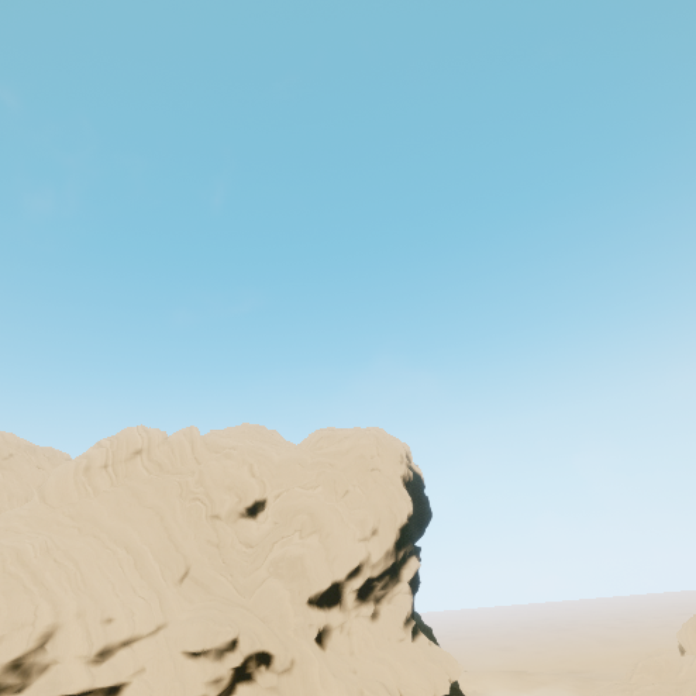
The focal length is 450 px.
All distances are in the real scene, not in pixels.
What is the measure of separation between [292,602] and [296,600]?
11.8 inches

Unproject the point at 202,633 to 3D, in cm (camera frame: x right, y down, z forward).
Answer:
(-928, 1840, 2731)

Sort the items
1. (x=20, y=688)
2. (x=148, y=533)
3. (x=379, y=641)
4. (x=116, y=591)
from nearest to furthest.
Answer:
1. (x=20, y=688)
2. (x=116, y=591)
3. (x=379, y=641)
4. (x=148, y=533)

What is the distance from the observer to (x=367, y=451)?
4058 cm

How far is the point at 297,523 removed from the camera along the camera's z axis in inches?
1344

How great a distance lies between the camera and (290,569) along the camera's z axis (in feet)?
103

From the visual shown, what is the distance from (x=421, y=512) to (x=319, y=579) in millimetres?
16208

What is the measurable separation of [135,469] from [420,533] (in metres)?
27.4

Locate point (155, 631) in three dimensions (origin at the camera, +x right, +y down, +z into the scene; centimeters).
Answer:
(-1244, 1865, 2759)

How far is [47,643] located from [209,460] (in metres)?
18.5

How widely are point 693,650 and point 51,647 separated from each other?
4023 inches

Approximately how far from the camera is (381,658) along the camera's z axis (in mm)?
30308

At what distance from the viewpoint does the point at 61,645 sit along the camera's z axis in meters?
24.4

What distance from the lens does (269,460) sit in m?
41.8

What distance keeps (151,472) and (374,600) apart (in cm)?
2289

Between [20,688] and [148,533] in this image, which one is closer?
[20,688]

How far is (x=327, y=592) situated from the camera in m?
31.5

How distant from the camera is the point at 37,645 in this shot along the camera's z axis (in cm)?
2402

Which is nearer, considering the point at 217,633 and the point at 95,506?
the point at 217,633

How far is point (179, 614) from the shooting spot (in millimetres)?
29206

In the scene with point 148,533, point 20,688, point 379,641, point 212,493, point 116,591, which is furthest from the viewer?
point 212,493

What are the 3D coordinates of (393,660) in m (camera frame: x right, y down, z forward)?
(3.01, 21.72, 30.43)

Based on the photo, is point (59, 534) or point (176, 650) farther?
point (59, 534)
